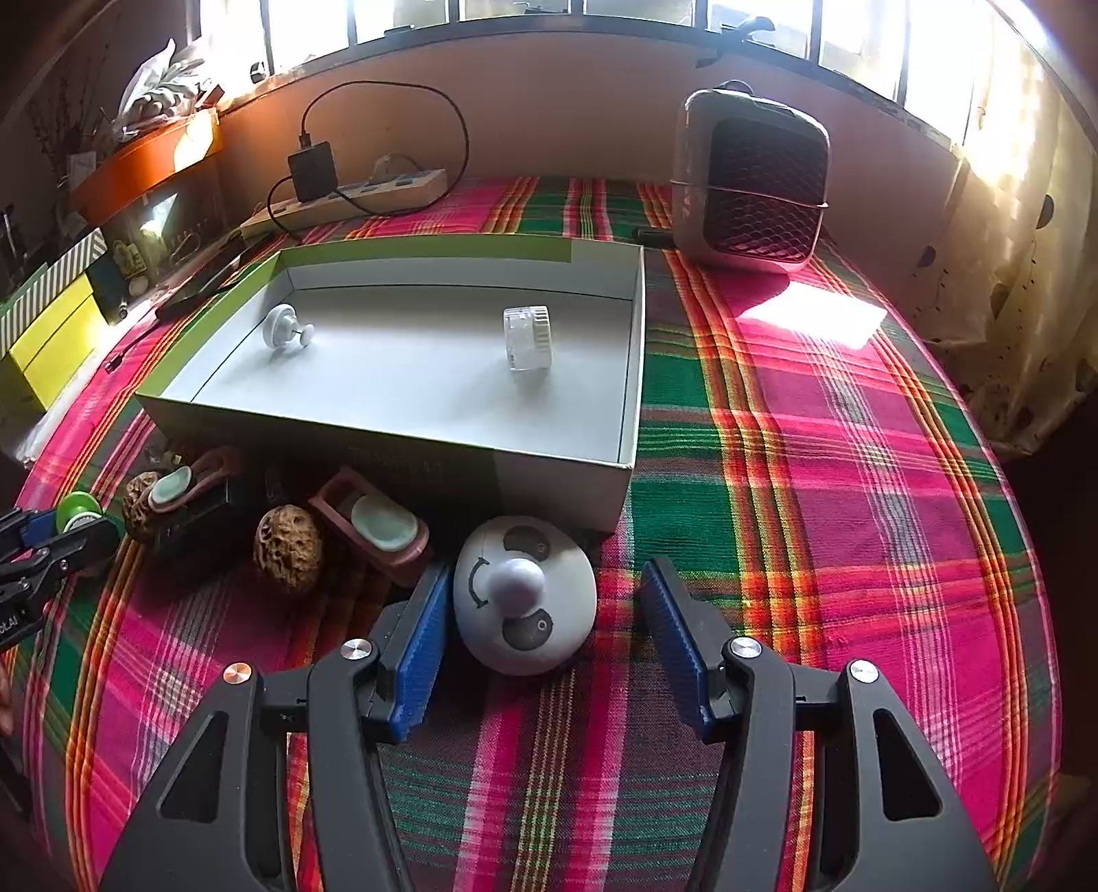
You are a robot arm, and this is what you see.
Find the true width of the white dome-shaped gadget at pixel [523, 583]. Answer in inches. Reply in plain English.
The white dome-shaped gadget at pixel [523, 583] has a width of 1.5 inches.
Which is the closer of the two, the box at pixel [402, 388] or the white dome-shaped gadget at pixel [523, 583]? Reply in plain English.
For the box at pixel [402, 388] versus the white dome-shaped gadget at pixel [523, 583], closer to the camera is the white dome-shaped gadget.
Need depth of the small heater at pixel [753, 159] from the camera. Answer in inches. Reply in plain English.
The distance between the lens and the small heater at pixel [753, 159] is 7.5 inches.
